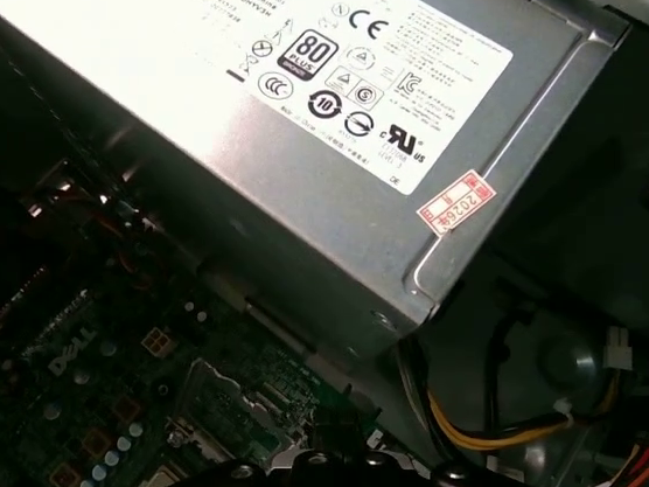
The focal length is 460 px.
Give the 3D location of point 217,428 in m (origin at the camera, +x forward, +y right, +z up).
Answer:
(0.203, -0.048, -0.083)

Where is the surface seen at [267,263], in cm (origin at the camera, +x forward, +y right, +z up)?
(12.8, -1.6, -0.6)

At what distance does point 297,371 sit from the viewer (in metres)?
0.213

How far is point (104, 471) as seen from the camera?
0.617 feet

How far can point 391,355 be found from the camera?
225mm

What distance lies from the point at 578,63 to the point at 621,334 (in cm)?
16.5

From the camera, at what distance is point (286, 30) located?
101mm

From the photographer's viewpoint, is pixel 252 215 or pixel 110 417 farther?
pixel 110 417

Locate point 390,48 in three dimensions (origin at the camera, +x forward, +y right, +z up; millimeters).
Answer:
(100, 14, 42)

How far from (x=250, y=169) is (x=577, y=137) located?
11.9 cm

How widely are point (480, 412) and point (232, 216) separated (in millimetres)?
172

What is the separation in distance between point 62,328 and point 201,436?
0.279 ft

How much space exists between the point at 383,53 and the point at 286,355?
0.152 m

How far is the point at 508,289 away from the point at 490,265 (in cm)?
1.5

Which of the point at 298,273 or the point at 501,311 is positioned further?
the point at 501,311

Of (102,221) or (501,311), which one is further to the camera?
(501,311)

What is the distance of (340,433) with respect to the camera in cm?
12.7

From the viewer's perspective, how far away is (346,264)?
0.084 metres

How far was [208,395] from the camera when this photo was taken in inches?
8.17

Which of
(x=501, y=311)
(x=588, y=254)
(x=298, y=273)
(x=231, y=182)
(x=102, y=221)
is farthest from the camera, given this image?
(x=501, y=311)

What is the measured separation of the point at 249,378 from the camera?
21.1 centimetres

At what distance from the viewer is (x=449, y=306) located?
235mm

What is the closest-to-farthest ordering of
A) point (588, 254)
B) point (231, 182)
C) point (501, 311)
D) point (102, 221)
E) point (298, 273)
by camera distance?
point (231, 182) < point (298, 273) < point (102, 221) < point (588, 254) < point (501, 311)
